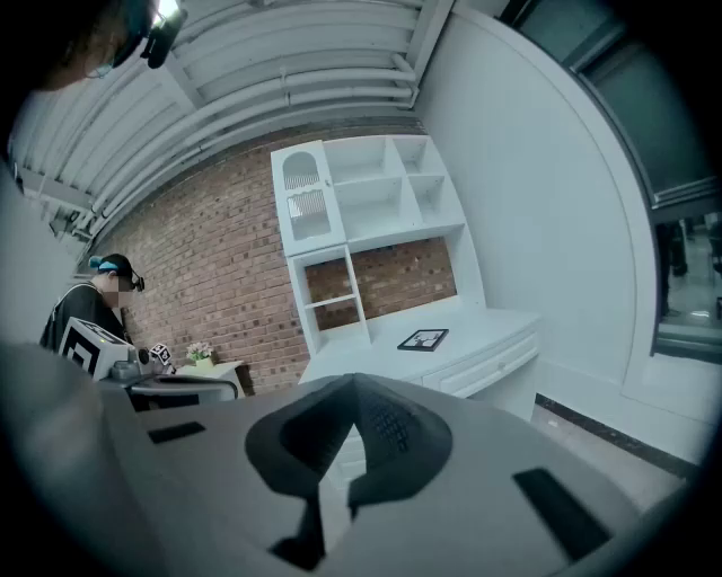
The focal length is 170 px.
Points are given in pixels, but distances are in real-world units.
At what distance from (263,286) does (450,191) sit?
52.40 inches

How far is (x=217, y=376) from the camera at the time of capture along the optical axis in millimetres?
725

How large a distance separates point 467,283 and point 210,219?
1887mm

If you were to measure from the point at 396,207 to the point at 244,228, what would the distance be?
105.7cm

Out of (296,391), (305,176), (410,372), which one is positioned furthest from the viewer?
(305,176)

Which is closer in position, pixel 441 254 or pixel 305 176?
pixel 305 176

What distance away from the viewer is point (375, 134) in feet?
3.762

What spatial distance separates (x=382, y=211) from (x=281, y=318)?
0.971m

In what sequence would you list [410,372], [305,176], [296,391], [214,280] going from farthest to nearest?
[214,280]
[305,176]
[410,372]
[296,391]

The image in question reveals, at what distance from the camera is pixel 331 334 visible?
1.002 meters

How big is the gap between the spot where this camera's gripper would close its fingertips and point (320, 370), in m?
0.590

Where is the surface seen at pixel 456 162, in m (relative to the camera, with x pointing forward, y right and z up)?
(0.957, 0.720, 0.927)

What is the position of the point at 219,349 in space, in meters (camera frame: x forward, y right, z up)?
(1.002, -0.999, -0.433)

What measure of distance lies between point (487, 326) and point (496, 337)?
0.127 meters

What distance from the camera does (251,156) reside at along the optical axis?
1.046 meters

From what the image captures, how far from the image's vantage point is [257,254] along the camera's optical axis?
1050 mm

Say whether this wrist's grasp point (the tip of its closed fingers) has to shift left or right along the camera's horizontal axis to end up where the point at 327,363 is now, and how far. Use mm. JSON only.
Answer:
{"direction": "left", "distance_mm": 114}

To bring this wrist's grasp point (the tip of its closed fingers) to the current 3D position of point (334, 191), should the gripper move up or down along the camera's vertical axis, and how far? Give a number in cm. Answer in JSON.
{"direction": "up", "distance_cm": 55.2}

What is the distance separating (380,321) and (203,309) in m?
1.274

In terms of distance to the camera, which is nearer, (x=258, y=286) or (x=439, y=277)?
(x=258, y=286)

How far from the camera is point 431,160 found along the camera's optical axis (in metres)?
0.898

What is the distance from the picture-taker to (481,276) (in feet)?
2.844

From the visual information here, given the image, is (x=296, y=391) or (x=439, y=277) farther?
(x=439, y=277)

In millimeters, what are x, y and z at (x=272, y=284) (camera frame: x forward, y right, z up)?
(1059, -559, 39)

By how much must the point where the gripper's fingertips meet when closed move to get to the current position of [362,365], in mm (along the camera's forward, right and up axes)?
(480, 28, -220)

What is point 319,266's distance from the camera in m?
1.084

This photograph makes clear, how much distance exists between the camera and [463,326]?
695 mm
